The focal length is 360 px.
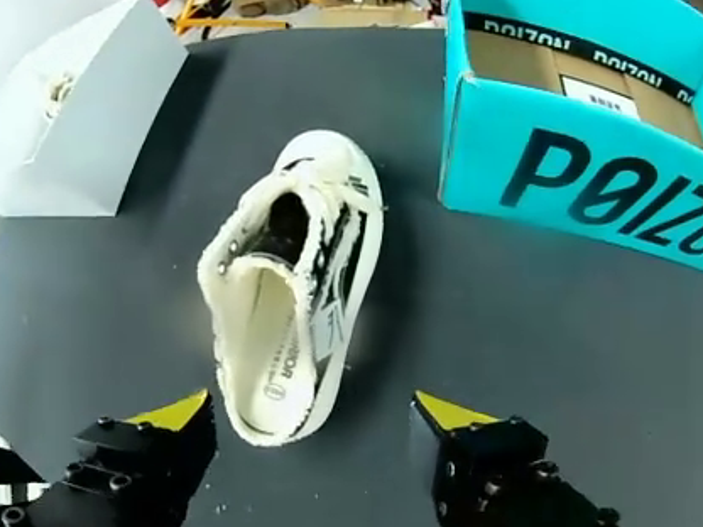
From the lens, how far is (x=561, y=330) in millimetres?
260

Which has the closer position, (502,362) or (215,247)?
(215,247)

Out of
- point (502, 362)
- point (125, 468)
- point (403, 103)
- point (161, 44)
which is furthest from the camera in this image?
point (161, 44)

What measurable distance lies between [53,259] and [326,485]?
1.469 ft

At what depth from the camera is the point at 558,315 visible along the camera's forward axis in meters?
0.264

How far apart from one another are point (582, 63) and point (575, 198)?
27.0 cm

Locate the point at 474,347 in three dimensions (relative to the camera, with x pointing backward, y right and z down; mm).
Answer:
(-268, 99, 65)

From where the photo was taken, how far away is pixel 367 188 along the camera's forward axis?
281 mm

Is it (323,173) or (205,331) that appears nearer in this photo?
(323,173)

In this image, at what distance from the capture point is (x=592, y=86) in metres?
0.325

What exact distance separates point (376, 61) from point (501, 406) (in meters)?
0.384

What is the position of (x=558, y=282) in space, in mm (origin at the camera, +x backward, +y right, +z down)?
(-272, 180, 15)

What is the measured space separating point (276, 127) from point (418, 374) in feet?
0.943

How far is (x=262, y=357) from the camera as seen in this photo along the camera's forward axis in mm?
257

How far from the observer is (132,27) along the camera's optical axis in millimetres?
320

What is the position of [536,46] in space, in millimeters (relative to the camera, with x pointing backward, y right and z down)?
(-353, 246, -278)

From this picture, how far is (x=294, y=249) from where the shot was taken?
0.223m

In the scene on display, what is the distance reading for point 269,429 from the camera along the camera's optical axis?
0.762ft

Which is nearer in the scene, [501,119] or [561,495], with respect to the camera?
[561,495]

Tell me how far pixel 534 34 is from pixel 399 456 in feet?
1.598

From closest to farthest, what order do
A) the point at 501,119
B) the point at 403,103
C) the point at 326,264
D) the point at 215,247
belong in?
the point at 501,119
the point at 215,247
the point at 326,264
the point at 403,103

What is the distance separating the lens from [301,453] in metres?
0.258

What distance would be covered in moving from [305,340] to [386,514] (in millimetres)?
166
